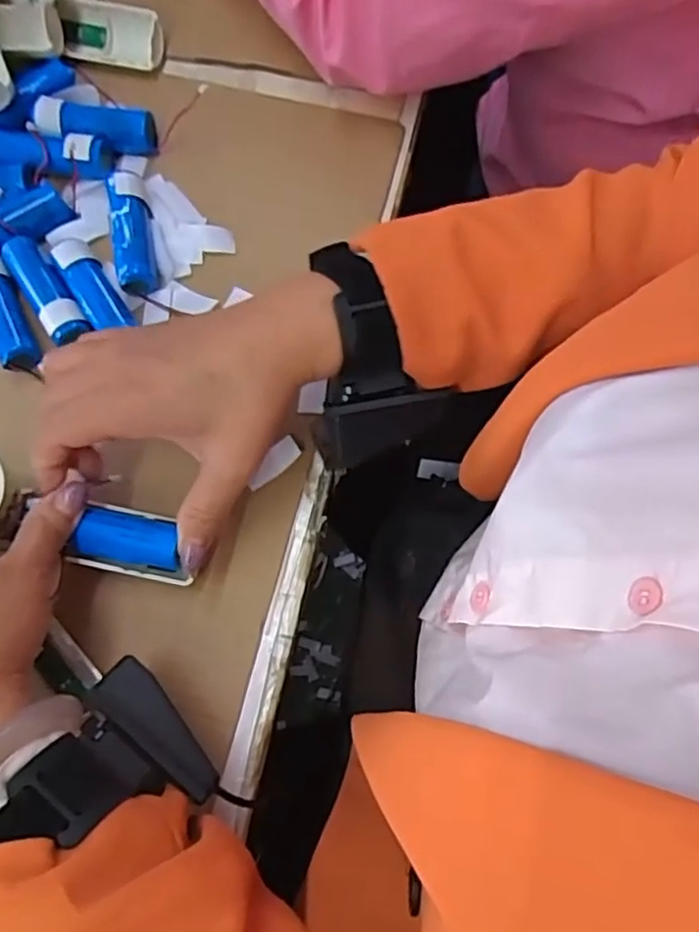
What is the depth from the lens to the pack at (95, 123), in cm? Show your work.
Edges: (30, 117), (157, 136)
Physical size across the view ≈ 7.9 cm
Apparent size = √((157 - 30)² + (136 - 117)²) = 128 px
Focal length ≈ 680 px
Distance = focal length × physical size / apparent size = 680 × 7.9 / 128 = 42.0 cm
